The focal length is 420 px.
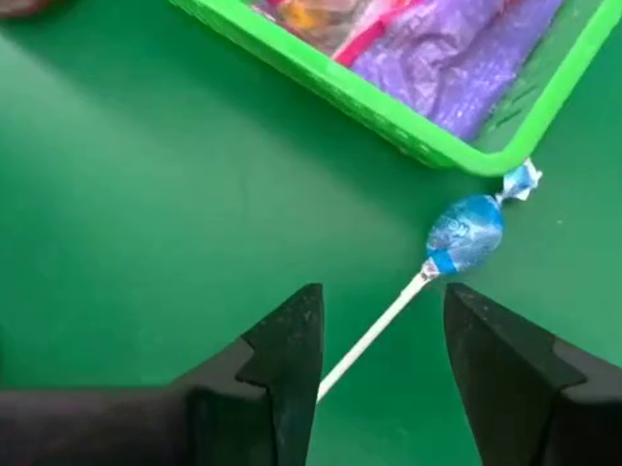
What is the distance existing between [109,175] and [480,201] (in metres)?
0.129

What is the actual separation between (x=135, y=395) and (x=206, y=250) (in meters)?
0.114

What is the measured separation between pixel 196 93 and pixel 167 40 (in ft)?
0.081

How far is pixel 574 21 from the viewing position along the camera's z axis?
0.093 meters

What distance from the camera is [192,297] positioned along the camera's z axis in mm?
148

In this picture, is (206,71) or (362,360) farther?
(206,71)

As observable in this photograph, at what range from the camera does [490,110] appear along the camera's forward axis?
0.385 feet

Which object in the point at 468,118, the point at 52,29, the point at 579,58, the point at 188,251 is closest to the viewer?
the point at 579,58

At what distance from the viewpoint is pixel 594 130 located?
0.130 meters

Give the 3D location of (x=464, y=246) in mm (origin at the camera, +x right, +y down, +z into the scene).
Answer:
(45, 4, 120)

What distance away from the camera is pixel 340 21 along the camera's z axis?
0.119 metres

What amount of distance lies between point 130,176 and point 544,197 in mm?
143

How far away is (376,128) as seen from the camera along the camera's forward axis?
0.132 meters

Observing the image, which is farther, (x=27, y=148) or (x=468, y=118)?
(x=27, y=148)

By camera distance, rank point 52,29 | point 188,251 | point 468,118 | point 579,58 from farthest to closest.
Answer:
point 52,29 > point 188,251 > point 468,118 > point 579,58

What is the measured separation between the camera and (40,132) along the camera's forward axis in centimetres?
16.6

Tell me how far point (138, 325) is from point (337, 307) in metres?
0.070

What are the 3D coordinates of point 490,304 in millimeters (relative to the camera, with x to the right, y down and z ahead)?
(37, 15, 84)

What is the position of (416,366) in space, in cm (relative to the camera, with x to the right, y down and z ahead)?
(3.4, 4.3, 13.2)

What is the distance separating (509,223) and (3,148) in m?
0.186

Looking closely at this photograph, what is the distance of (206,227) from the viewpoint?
0.492ft

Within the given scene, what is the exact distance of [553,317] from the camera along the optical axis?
126 mm

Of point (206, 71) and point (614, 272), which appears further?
point (206, 71)
